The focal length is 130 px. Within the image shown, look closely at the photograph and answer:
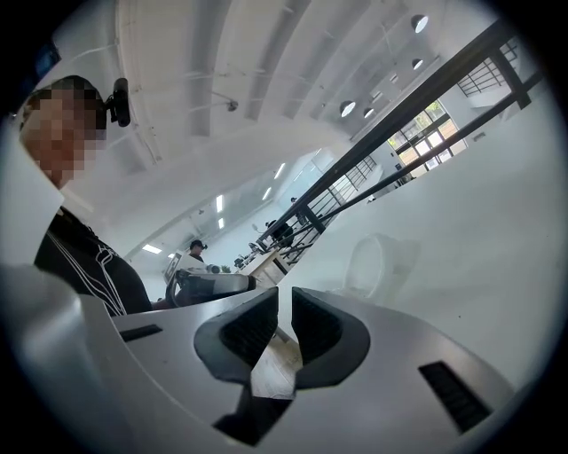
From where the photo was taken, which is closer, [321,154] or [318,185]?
[318,185]

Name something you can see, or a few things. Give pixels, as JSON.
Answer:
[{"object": "person", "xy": [198, 249]}]

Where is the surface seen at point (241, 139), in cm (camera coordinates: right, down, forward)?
(-115.7, -236.1, 324.7)

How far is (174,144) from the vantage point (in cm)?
228.3

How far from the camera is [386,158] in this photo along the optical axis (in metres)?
5.901

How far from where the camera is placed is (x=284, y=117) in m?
4.228

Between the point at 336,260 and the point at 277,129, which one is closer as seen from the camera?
the point at 336,260

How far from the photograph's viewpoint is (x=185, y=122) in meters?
2.111

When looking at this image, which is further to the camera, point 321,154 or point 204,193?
point 321,154

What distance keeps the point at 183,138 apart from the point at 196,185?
4.138 ft

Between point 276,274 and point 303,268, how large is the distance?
10.037ft

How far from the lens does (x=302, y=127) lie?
4526 mm

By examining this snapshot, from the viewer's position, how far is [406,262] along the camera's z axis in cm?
20.4

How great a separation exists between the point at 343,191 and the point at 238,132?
183.97 inches

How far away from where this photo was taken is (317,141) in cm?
480.1

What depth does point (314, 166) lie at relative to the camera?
6.427 meters

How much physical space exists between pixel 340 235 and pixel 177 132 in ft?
12.070

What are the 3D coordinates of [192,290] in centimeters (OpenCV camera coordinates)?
(-14.1, 10.0, 17.1)
